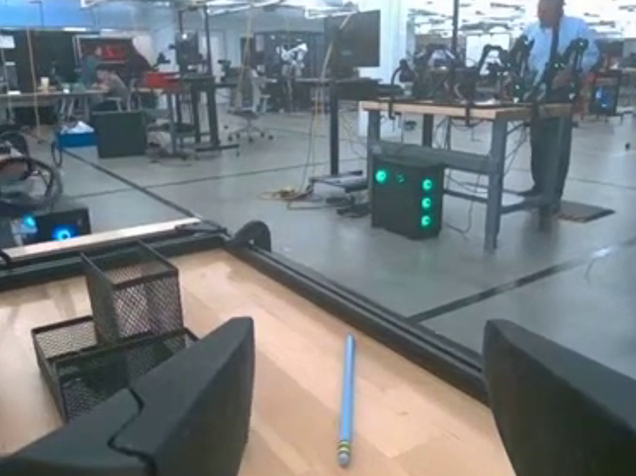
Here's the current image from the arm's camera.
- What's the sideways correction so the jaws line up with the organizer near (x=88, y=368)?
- 19.8 cm to the left
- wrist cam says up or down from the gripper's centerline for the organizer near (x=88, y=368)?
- down
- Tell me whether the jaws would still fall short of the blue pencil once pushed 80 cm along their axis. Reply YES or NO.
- NO
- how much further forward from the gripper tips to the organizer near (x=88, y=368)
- 28.4 cm
